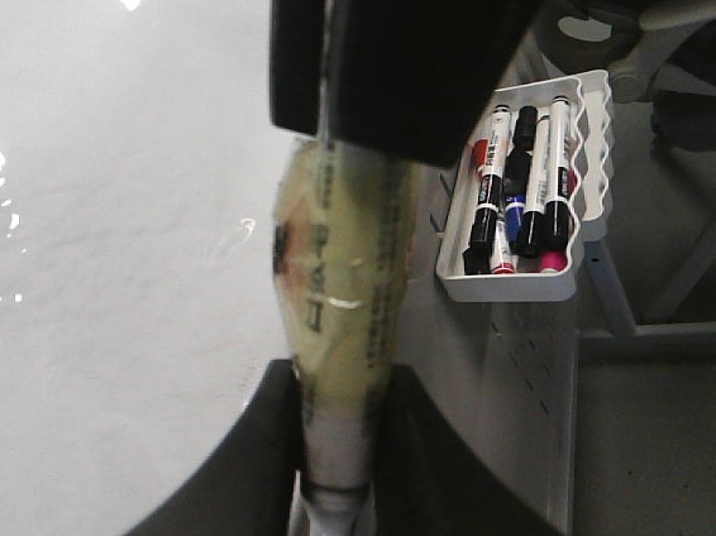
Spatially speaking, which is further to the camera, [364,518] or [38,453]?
[38,453]

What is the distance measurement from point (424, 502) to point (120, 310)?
0.161m

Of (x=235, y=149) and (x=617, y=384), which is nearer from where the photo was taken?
(x=235, y=149)

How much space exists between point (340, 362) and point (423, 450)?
0.070ft

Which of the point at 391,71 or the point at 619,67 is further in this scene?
the point at 619,67

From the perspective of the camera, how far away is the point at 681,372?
964mm

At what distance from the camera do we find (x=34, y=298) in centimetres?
20.1

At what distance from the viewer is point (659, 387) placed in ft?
3.162

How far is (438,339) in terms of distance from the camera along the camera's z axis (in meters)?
0.413

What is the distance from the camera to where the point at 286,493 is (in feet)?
0.287

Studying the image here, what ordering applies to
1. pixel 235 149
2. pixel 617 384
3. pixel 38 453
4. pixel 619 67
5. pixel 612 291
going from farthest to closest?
pixel 617 384 → pixel 612 291 → pixel 619 67 → pixel 235 149 → pixel 38 453

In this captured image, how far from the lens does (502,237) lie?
1.392 ft

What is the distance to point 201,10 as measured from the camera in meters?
0.287

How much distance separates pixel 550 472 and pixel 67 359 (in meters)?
0.496

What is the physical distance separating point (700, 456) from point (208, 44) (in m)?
0.889

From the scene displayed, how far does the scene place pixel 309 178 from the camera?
9.4 centimetres

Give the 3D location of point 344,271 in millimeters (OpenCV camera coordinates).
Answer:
(-2, 0, 95)

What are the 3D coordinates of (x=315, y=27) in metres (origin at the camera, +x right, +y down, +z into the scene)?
(-0.007, -0.040, 0.101)

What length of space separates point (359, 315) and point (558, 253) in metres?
0.325

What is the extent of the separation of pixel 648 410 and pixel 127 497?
92.4 cm

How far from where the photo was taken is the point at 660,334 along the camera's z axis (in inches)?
37.82

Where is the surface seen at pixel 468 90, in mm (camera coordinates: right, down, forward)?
(13, -20, 70)

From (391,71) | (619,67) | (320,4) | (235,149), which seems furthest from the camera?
(619,67)
